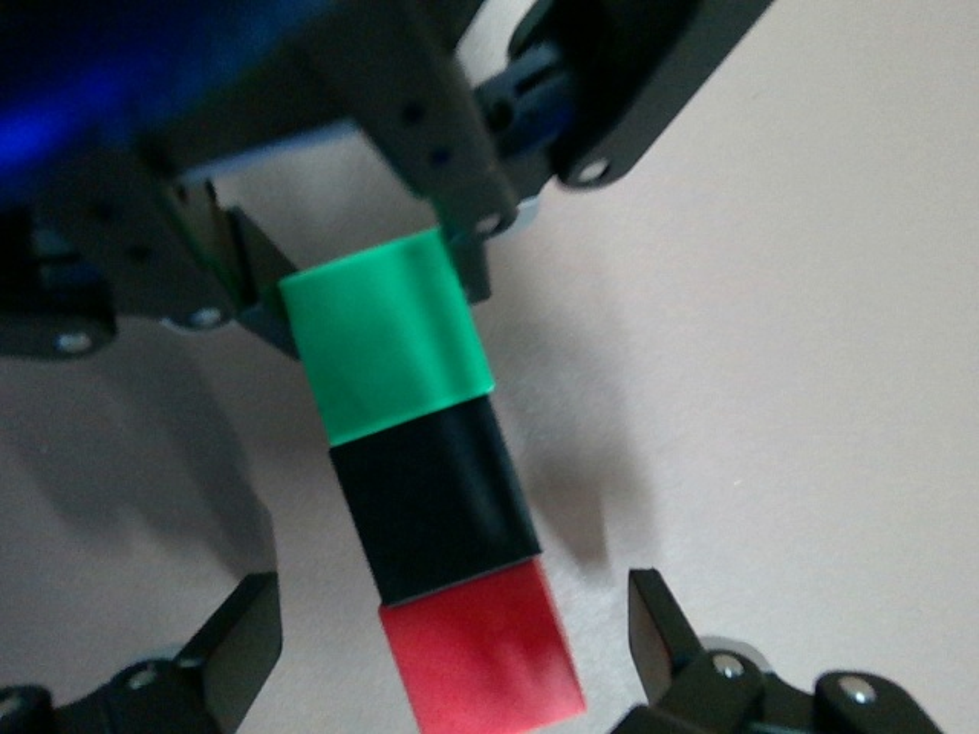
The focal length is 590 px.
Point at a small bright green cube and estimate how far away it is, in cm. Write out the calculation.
Pixel: (384, 337)
Opposite edges: (357, 253), (414, 418)
Apparent size = sqrt((414 - 357)**2 + (418 - 253)**2) = 175 px
Real size ~ 3.8 cm
Depth = focal length * real size / apparent size = 590 * 3.8 / 175 = 12.8 cm
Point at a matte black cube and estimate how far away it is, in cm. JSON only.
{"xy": [435, 497], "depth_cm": 13.0}
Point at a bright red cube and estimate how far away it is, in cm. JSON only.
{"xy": [482, 659], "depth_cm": 13.2}
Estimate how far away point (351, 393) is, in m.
0.129
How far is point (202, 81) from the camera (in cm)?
6.6
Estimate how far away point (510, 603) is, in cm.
13.2
